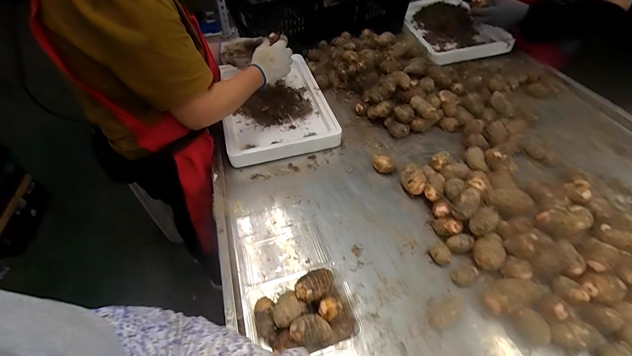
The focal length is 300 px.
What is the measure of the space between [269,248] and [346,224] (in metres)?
0.17

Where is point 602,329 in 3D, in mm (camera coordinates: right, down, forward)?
(457, 242, 491)

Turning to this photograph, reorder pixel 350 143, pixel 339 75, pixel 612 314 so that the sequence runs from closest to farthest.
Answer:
pixel 612 314 < pixel 350 143 < pixel 339 75

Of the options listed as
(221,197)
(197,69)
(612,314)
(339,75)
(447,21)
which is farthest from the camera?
(447,21)

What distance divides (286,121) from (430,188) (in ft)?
1.47

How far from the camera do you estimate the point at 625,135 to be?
0.90m

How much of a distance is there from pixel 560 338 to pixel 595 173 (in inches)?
19.67

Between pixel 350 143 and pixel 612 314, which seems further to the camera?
pixel 350 143

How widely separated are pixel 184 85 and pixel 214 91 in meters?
0.07

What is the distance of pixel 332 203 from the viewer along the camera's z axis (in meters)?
0.70

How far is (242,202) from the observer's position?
0.73m

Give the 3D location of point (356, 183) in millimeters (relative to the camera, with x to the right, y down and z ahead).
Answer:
(98, 14, 742)

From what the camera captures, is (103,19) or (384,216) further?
(384,216)

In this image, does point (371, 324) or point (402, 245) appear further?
point (402, 245)

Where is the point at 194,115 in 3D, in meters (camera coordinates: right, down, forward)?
(-0.263, -0.135, 0.652)

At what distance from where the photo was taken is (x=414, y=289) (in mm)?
562

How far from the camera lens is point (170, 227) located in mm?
1606

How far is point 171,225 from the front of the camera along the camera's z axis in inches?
62.24

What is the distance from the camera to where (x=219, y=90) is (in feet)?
2.26

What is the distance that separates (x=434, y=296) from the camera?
55.1 centimetres

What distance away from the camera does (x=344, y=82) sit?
1002 millimetres

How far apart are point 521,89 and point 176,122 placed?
1041 mm

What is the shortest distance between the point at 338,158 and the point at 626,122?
89.2 centimetres
